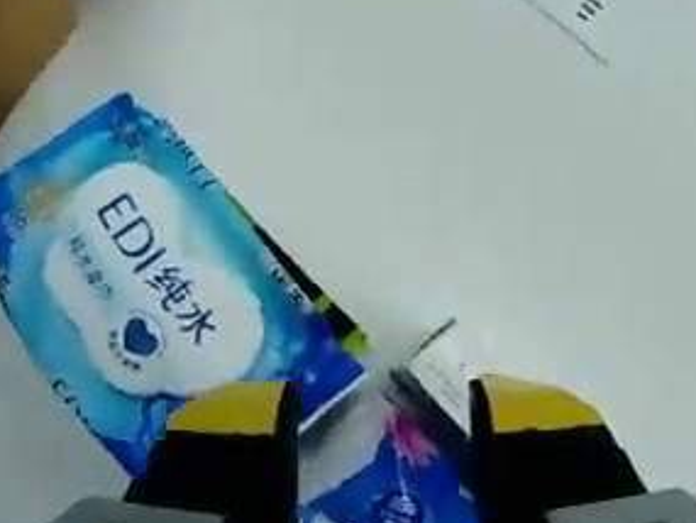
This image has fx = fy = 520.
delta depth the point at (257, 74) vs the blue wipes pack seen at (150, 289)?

~0.071 m

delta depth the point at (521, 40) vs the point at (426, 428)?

~0.091 m

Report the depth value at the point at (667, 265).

~0.252 m

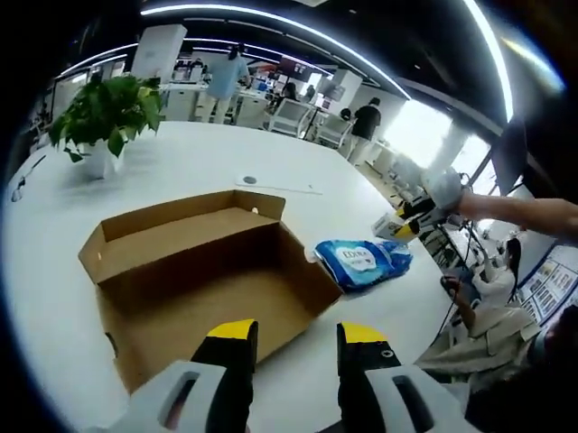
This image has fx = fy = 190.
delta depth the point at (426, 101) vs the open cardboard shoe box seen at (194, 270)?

~2.655 m

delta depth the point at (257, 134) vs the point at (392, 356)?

~0.783 m

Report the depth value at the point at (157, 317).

~0.196 m

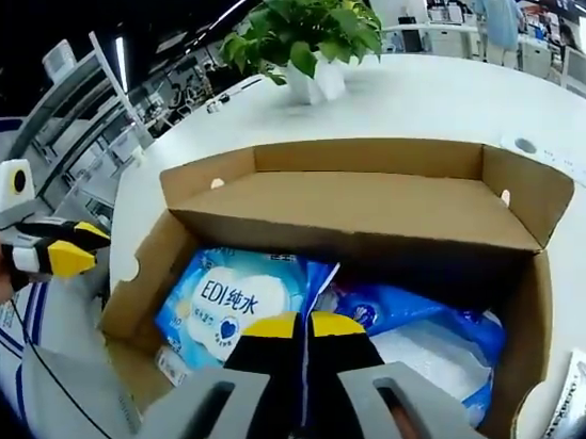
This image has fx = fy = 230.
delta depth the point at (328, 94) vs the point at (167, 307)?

~0.279 m

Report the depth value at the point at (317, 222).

~0.122 m

